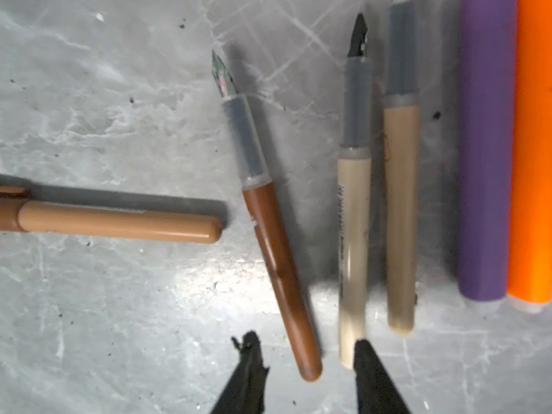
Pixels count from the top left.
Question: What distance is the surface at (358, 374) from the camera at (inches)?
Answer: I'd say 3.3 inches.

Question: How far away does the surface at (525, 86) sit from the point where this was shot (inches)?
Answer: The surface at (525, 86) sits about 3.1 inches away.

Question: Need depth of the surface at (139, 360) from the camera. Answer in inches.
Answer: Looks like 5.9 inches.

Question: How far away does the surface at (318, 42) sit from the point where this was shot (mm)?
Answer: It's 99 millimeters away.

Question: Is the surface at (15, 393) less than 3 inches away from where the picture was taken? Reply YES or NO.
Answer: NO.

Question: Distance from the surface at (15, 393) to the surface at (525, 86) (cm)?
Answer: approx 25.4 centimeters

